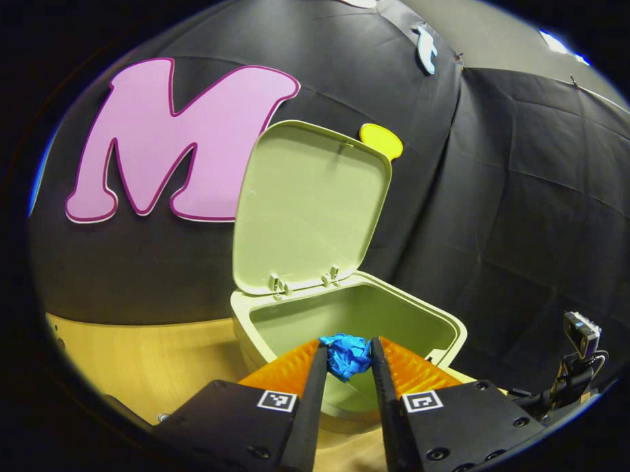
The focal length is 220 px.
[INFO] depth order the point at (183, 348) vs the point at (188, 153) - farther: the point at (183, 348)
[INFO] camera-to-point at (214, 253) distance: 37.9 cm
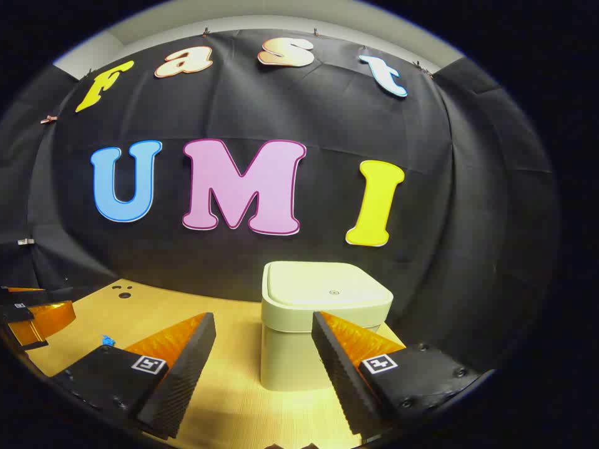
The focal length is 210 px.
[INFO] depth order the point at (429, 216) vs the bin @ (294, 353) - farther: the point at (429, 216)
[INFO] camera-to-point at (312, 207) distance: 58.6 cm
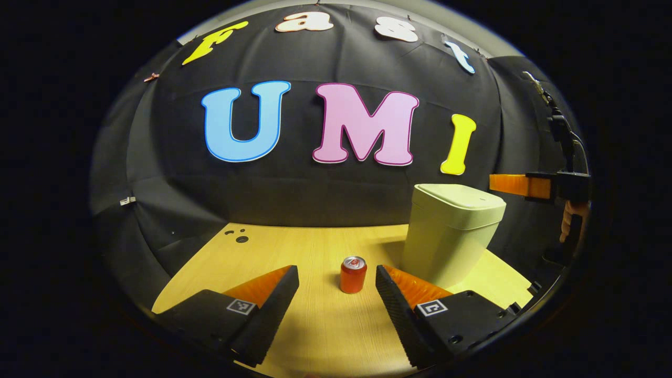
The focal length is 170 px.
[INFO] depth order the point at (404, 120) vs the pop can @ (353, 274) - farther: the point at (404, 120)
[INFO] camera-to-point at (209, 207) distance: 56.7 cm
